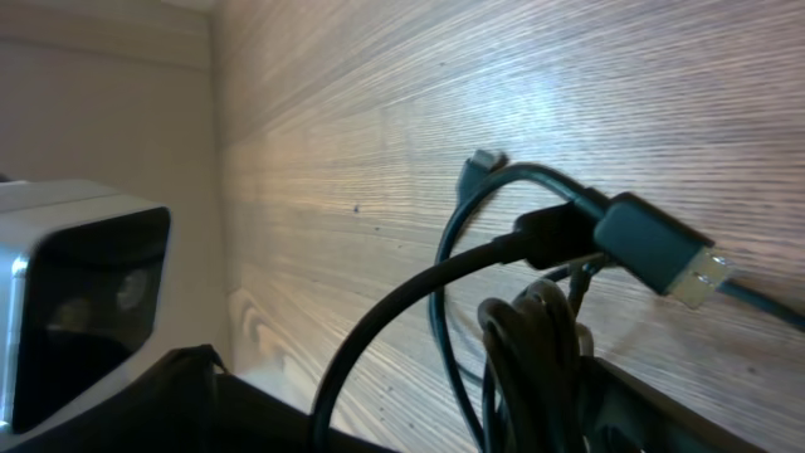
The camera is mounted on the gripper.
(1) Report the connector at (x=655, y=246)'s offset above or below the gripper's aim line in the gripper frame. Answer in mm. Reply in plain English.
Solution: In the gripper's own frame, the vertical correction needed to align with the connector at (x=655, y=246) is 24 mm up.
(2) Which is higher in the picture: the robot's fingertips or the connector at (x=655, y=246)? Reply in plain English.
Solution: The connector at (x=655, y=246) is higher in the picture.
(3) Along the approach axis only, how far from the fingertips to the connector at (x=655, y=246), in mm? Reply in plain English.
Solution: The approach-axis offset between the TCP and the connector at (x=655, y=246) is 19 mm.
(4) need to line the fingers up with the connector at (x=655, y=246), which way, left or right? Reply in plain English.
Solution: Relative to the end effector, the connector at (x=655, y=246) falls on the right.
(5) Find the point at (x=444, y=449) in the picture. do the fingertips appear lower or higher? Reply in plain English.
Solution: The fingertips are higher in the picture.
